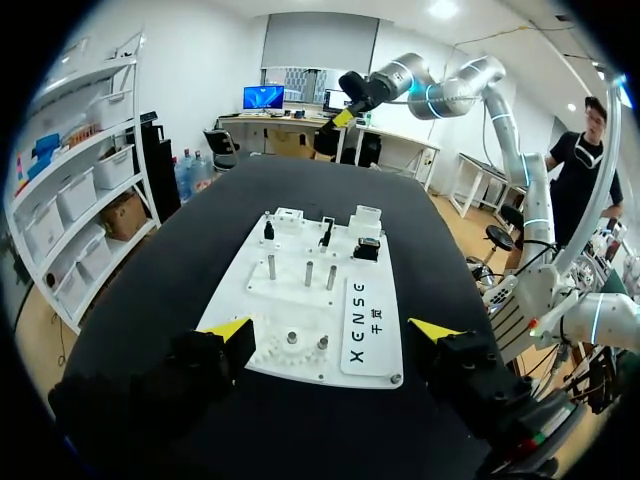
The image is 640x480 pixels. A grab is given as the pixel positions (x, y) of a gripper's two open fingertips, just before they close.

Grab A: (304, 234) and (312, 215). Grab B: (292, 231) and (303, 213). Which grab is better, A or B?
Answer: B

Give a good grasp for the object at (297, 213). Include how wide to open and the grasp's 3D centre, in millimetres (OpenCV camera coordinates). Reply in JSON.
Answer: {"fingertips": [[270, 215], [308, 225]], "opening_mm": 83, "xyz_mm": [-80, -47, 408]}

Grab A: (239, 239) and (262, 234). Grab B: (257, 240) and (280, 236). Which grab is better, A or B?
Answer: B

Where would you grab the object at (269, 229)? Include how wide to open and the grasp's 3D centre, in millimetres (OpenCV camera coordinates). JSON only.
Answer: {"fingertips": [[252, 238], [286, 238]], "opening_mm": 59, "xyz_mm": [-101, -10, 342]}

